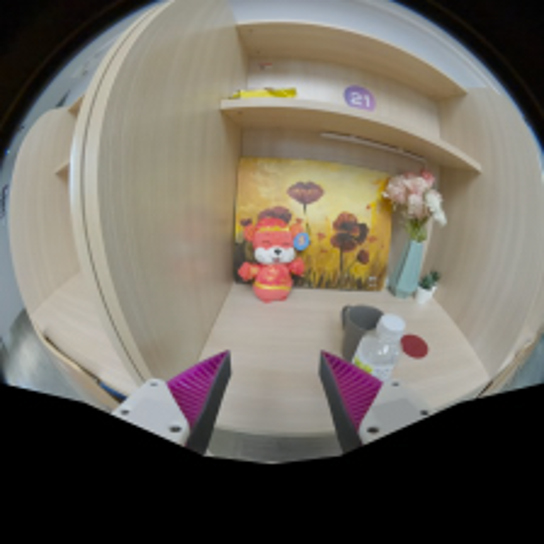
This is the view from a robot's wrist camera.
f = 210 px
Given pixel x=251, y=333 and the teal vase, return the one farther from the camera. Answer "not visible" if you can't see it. the teal vase
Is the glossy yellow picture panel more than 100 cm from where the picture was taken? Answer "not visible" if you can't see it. no
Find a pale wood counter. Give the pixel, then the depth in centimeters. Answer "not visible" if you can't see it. x=273, y=336, 47.2 cm
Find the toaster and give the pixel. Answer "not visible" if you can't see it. not visible
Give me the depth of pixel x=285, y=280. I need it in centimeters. approximately 57.7 cm
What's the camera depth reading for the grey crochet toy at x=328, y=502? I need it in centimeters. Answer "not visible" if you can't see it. not visible
